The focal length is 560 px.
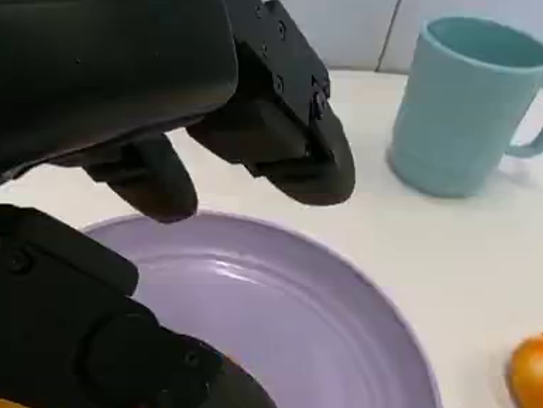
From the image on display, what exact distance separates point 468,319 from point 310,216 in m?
0.110

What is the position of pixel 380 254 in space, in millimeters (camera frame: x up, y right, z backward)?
(-31, 64, -334)

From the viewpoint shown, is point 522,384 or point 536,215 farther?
point 536,215

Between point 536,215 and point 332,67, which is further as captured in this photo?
point 332,67

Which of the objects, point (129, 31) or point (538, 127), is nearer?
point (129, 31)

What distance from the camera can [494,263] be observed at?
0.343 meters

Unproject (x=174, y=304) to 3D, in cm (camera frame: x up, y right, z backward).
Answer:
(-5.0, -4.8, -26.9)

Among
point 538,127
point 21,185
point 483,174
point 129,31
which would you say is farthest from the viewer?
point 538,127

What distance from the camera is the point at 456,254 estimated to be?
34.4 cm

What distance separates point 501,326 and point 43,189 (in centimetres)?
27.4

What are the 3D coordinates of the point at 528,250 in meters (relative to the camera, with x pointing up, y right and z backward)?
(-0.030, 0.163, -0.358)

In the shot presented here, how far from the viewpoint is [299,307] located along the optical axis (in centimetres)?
28.0

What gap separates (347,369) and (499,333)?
96 millimetres

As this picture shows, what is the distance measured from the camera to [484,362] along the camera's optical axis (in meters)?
0.283

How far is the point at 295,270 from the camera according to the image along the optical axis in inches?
11.39

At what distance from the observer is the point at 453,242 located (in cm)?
35.3

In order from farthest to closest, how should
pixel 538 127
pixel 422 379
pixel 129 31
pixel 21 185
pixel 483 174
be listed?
1. pixel 538 127
2. pixel 483 174
3. pixel 21 185
4. pixel 422 379
5. pixel 129 31

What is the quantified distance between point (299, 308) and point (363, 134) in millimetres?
196

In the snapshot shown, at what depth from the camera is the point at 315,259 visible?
0.286 metres

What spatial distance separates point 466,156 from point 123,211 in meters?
0.216

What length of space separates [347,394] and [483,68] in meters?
0.193

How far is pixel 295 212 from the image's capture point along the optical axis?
13.88 inches

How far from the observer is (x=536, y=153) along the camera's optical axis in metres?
0.383
